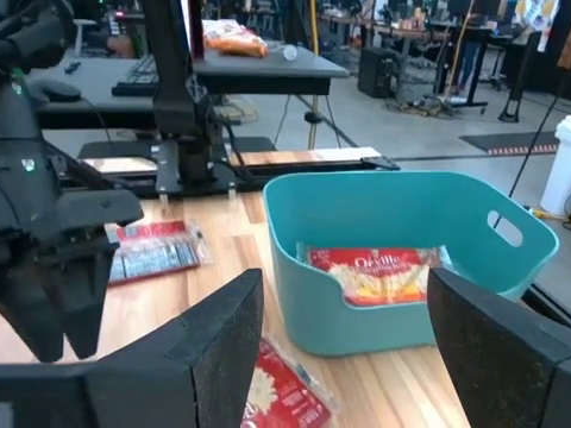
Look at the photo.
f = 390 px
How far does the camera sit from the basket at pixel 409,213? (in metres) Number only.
0.496
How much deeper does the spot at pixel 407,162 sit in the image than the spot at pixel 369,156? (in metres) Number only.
2.086
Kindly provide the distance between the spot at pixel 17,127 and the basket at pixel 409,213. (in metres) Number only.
0.416
